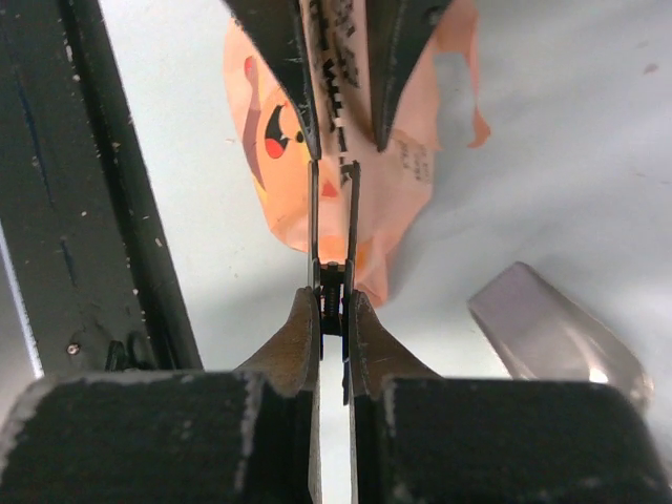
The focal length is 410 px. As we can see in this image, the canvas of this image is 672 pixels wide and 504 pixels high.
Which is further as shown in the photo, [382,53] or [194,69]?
[194,69]

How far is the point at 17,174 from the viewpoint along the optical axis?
0.40 metres

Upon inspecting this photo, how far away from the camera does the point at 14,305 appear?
15.75 inches

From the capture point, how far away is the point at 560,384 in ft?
0.11

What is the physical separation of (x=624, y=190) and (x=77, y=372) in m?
0.51

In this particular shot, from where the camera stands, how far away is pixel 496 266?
0.34 meters

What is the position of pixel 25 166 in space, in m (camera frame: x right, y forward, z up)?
(-0.306, 0.394, 0.086)

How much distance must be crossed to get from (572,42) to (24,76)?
0.50 metres

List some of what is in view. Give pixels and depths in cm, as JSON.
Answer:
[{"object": "scoop", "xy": [557, 341], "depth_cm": 32.3}, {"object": "black spring clip", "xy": [334, 299], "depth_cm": 13.9}]

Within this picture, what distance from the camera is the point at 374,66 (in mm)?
173

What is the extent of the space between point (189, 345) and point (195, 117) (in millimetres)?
214

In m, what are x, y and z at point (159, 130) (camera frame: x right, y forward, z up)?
(-0.170, 0.381, 0.116)

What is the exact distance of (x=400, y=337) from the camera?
0.35m

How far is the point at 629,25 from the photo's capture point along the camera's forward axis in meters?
0.32

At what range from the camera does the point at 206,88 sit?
0.37 m

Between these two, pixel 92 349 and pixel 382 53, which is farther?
pixel 92 349

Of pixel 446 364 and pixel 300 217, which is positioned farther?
pixel 446 364

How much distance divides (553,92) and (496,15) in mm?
80
